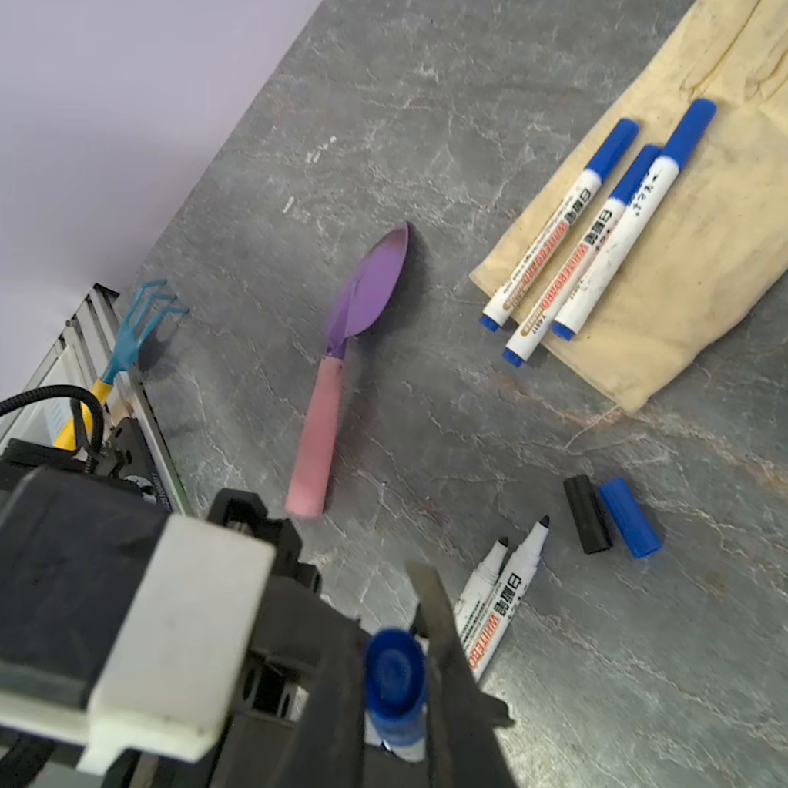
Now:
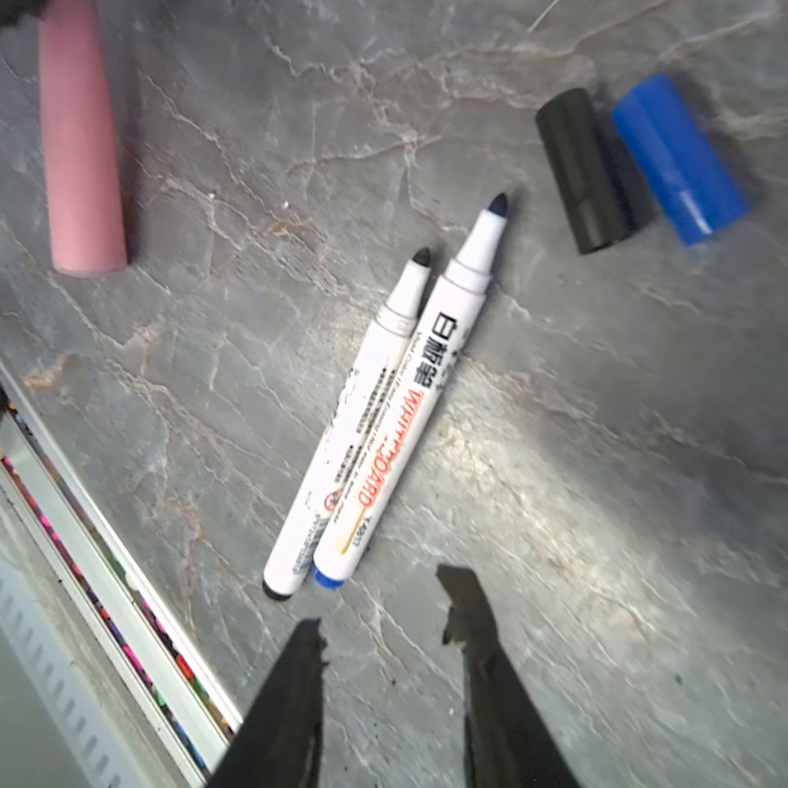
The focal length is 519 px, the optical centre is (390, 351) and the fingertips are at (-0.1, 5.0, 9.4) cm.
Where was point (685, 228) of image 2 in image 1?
[634, 549]
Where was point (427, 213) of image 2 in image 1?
[507, 517]
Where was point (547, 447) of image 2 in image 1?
[570, 665]
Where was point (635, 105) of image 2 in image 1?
[608, 487]
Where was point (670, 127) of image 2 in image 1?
[624, 499]
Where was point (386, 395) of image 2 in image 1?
[478, 618]
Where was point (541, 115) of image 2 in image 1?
[566, 482]
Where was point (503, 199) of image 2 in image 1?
[547, 518]
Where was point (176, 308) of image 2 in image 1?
[347, 545]
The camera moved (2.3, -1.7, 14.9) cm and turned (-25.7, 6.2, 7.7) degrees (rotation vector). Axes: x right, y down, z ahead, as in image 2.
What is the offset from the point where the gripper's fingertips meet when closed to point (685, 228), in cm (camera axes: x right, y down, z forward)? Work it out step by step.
Same point in image 1: (634, 549)
Lens distortion: small
Corrected for the turn = (634, 549) rotated by (25.7, -6.2, -7.7) degrees = (565, 277)
Disparity in x = 565 − 685 = -120 px
Pixels from centre = 565 − 390 = 175 px
Depth = (focal length × move right − pixels from centre × move ahead) / disparity = (519 × 2.3 − 175 × 14.9) / (-120) = (1193.7 − 2607.5) / (-120) = -1413.8 / (-120) = 11.8 cm
Right of the camera ≈ 6.7 cm
Down from the camera ≈ -2.6 cm
From the fingertips = (right, down, depth) − fingertips = (6.7, -2.6, 11.8) − (-0.1, 5.0, 9.4) = (6.8, -7.6, 2.4) cm
Is that point where the fingertips would close? no
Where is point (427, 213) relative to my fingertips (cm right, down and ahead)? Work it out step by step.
Same point in image 1: (507, 517)
Lens distortion: small, but non-square pixels can throw off triangulation
Depth by eye ≈ 14.9 cm
Right of the camera ≈ 1.1 cm
Down from the camera ≈ -3.7 cm
From the fingertips = (right, down, depth) − fingertips = (1.1, -3.7, 14.9) − (-0.1, 5.0, 9.4) = (1.2, -8.7, 5.5) cm
Is that point where the fingertips would close? no
